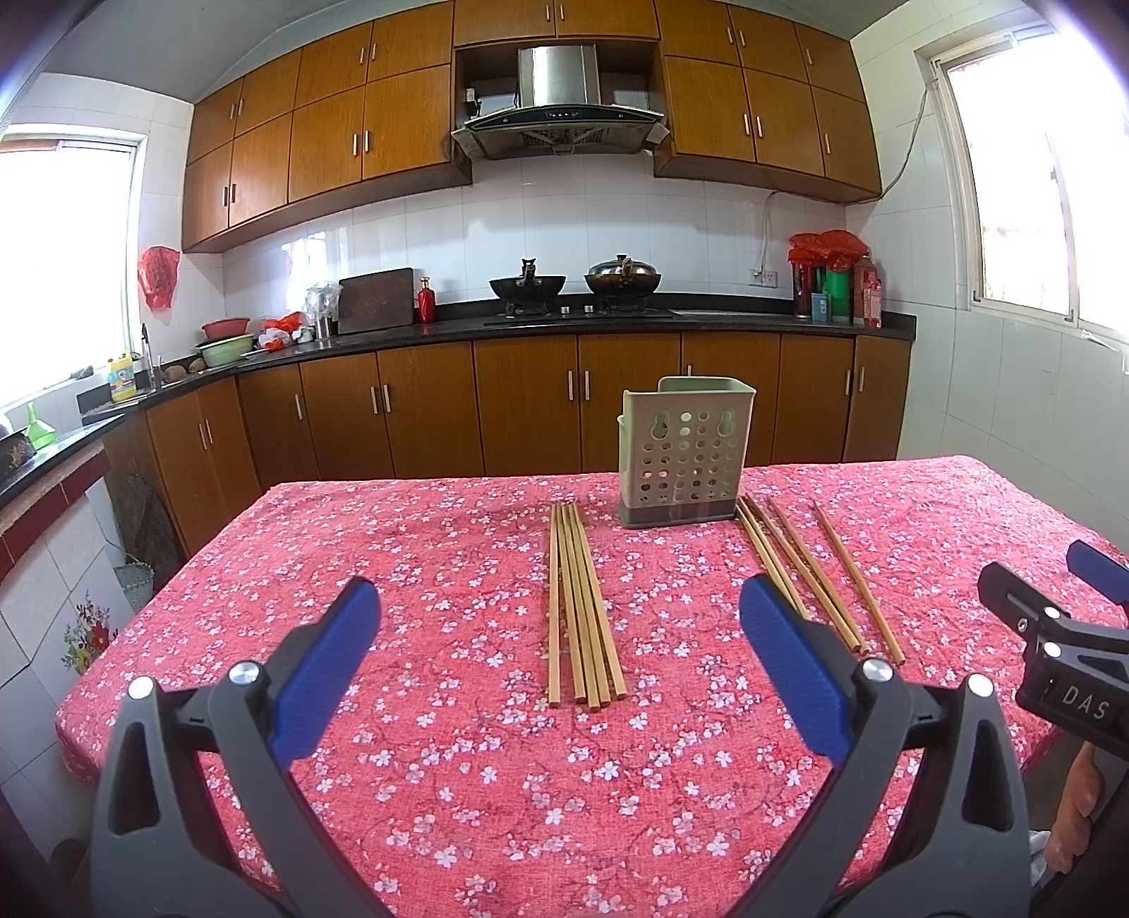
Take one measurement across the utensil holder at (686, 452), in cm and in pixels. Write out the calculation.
Physical size ≈ 15.4 cm
Edge pixels: (686, 376), (686, 523)
Apparent size = 523 − 376 = 147 px
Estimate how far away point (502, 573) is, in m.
0.370
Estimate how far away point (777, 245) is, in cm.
184.1
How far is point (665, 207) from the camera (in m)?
1.800
